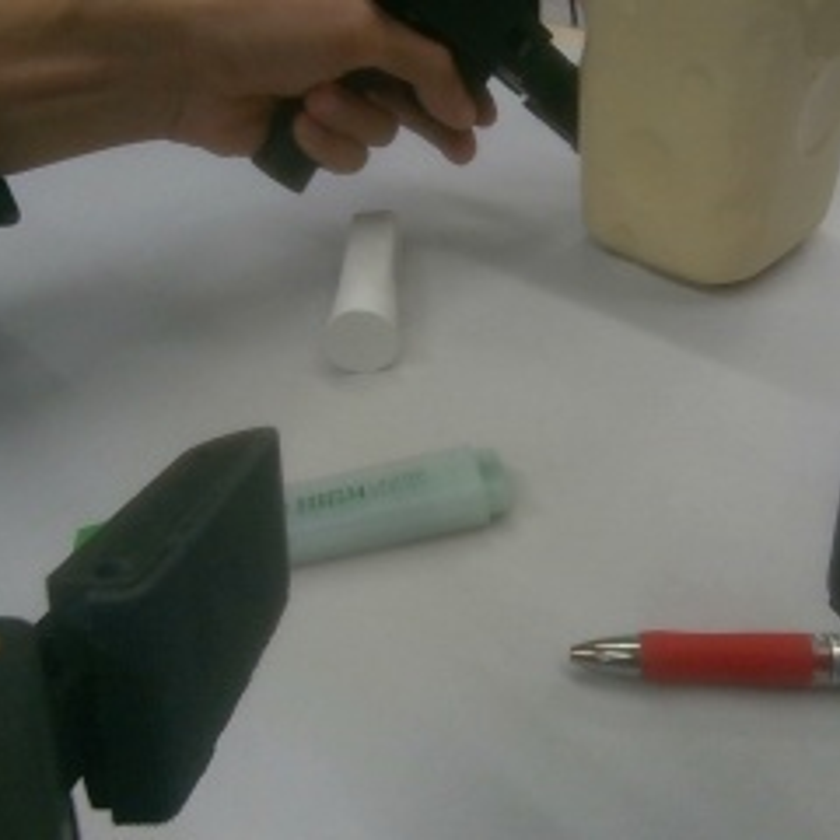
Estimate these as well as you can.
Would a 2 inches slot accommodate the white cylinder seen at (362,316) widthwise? yes
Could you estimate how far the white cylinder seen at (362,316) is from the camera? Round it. 26 centimeters
